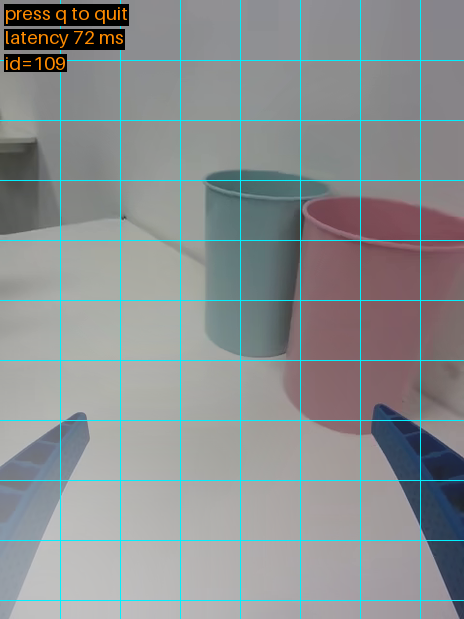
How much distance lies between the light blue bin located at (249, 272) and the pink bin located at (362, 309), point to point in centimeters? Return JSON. {"value_cm": 15.9}
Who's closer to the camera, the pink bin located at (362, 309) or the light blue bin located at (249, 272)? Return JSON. {"value": "pink bin"}
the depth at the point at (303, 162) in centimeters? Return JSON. {"value_cm": 53.7}
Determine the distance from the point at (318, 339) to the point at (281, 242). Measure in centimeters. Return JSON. {"value_cm": 12.6}
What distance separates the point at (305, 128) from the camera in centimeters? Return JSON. {"value_cm": 51.7}
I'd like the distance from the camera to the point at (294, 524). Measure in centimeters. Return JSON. {"value_cm": 32.7}
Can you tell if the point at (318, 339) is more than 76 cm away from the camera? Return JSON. {"value": false}
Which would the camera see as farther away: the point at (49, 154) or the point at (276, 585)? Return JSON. {"value": "point at (49, 154)"}
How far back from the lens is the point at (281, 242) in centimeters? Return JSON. {"value_cm": 44.3}
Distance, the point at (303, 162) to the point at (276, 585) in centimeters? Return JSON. {"value_cm": 49.5}
